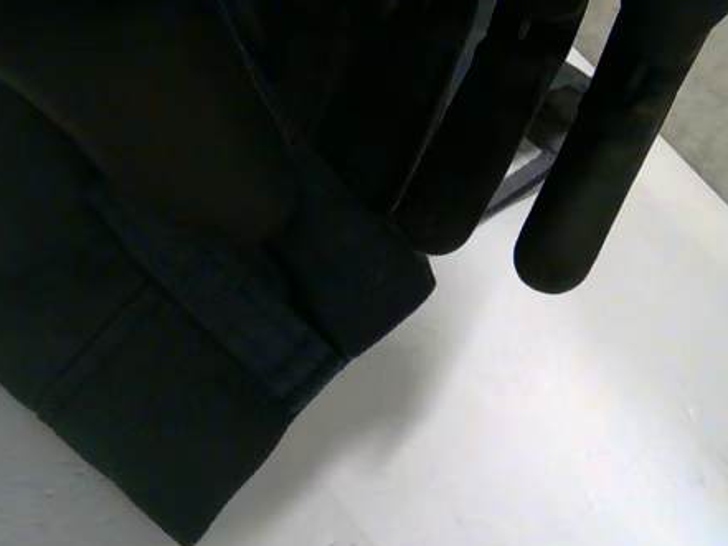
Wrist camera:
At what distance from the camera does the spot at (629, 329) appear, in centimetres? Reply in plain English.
Maybe 29.4 centimeters.
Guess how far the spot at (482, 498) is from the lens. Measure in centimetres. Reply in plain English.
17.9 centimeters from the camera.
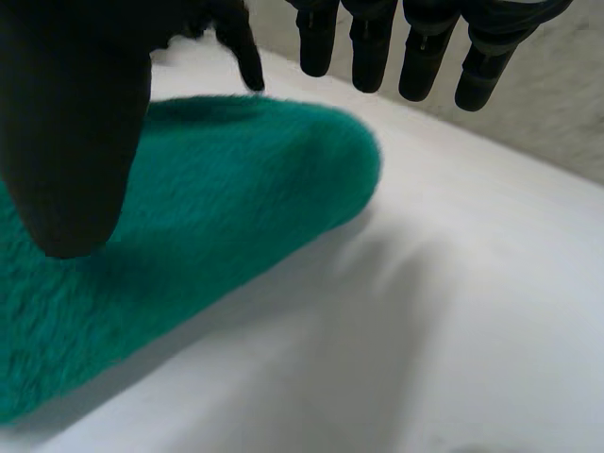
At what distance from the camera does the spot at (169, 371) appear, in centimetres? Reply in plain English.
Maybe 13.8 centimeters.
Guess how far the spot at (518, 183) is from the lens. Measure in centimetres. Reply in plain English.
41.0 centimeters from the camera.
